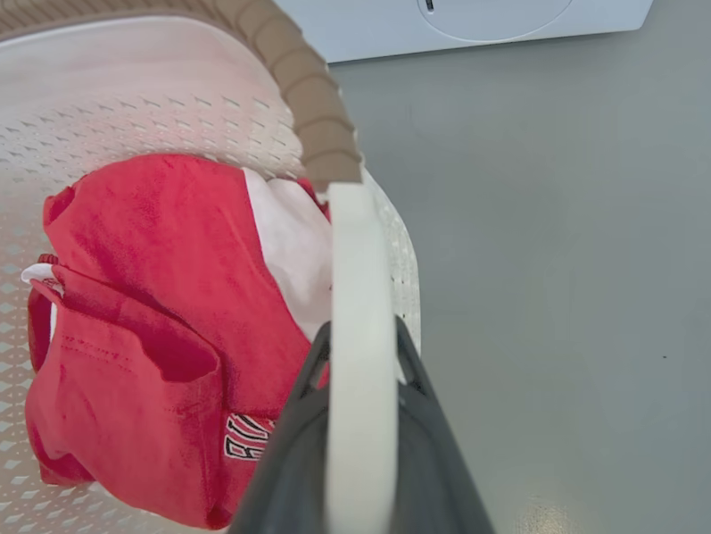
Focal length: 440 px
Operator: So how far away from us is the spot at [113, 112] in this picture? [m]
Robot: 0.170 metres, roughly.
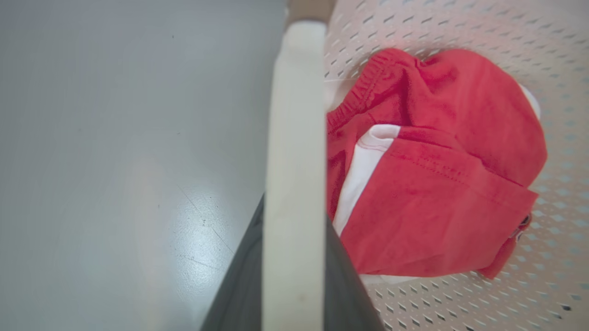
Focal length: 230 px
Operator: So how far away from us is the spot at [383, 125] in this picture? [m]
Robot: 0.147 metres, roughly.
